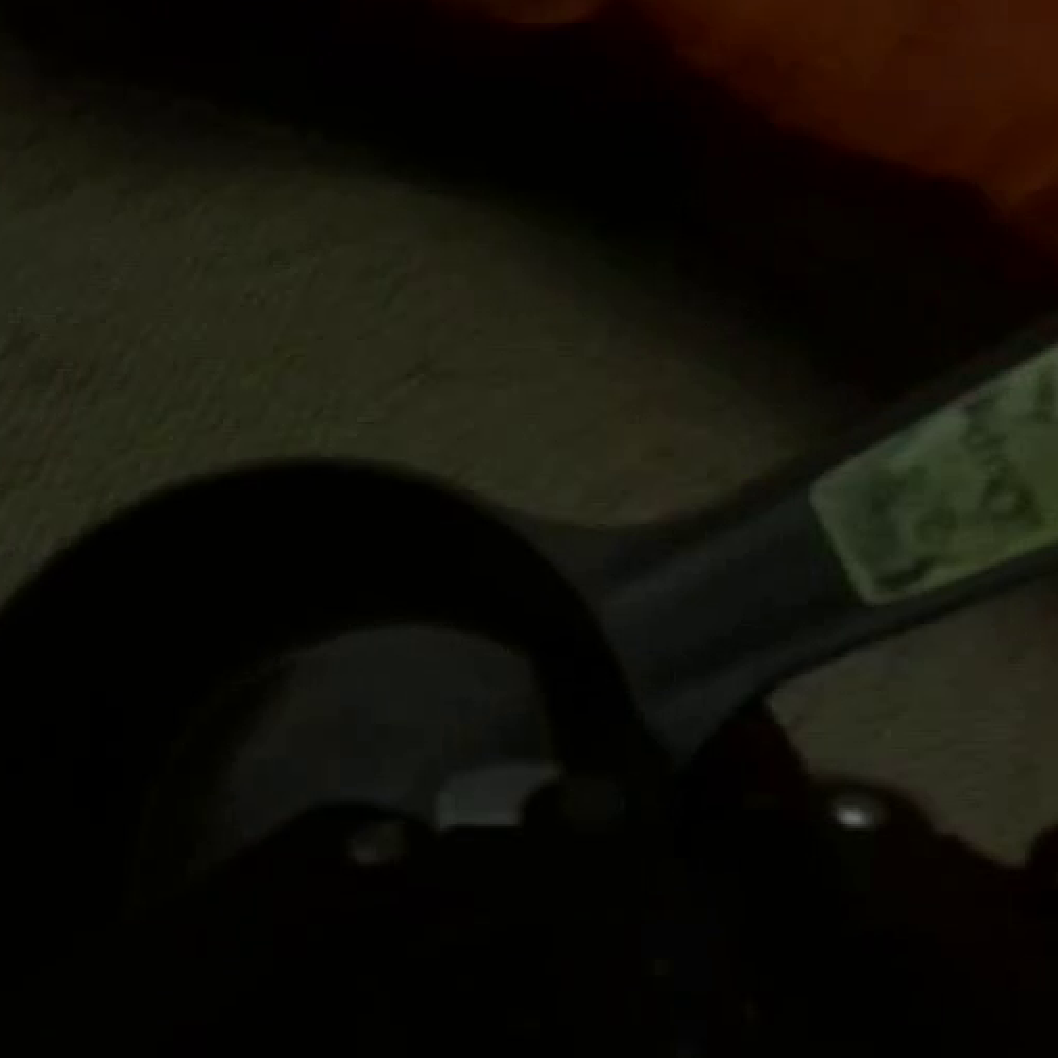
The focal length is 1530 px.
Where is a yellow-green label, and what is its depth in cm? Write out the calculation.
Position in the image: (994, 476)
Edge pixels: (942, 408), (1015, 556)
Size in pixels = √((1015 - 942)² + (556 - 408)²) = 165 px
Real size ≈ 1.5 cm
Depth = focal length · real size / size in pixels = 1530 · 1.5 / 165 = 13.9 cm
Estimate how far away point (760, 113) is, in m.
0.31
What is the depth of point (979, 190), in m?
0.30
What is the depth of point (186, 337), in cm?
25.2
